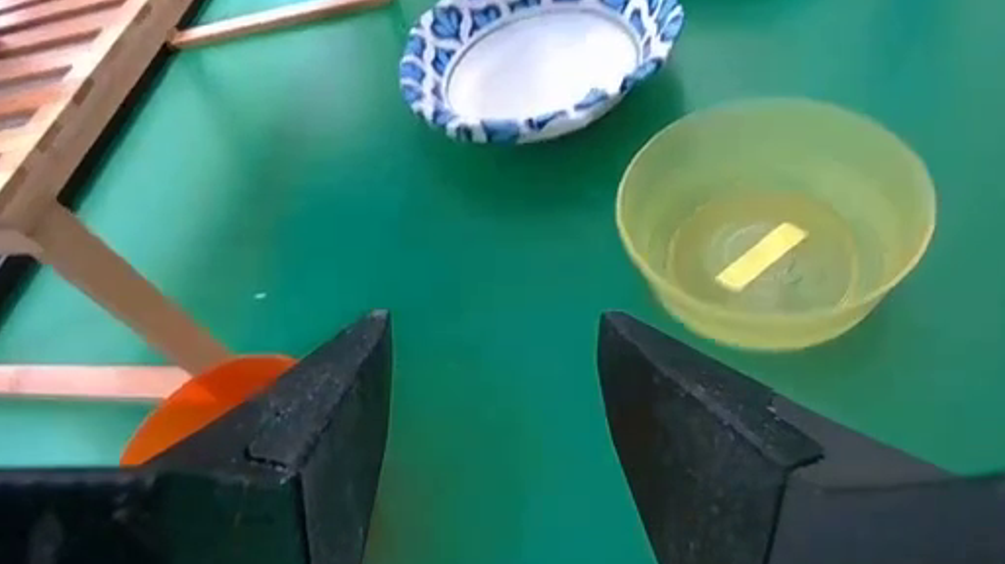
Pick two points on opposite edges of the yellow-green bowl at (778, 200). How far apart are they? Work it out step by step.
True size: about 11.8 cm
Opposite edges: (680, 121), (870, 311)
Size in pixels = sqrt((870 - 680)^2 + (311 - 121)^2) = 269 px
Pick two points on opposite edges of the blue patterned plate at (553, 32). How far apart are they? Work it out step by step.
True size: about 17.5 cm
Opposite edges: (400, 85), (680, 9)
Size in pixels = sqrt((680 - 400)^2 + (85 - 9)^2) = 290 px
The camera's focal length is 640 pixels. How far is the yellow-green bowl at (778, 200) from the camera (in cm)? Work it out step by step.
Distance from the camera = focal length * true size / size in pixels = 640 * 11.8 / 269 = 28.1 cm
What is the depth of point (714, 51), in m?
0.418
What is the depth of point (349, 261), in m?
0.404
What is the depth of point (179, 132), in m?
0.565
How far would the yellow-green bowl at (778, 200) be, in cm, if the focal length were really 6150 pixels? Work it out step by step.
Distance from the camera = focal length * true size / size in pixels = 6150 * 11.8 / 269 = 269.8 cm
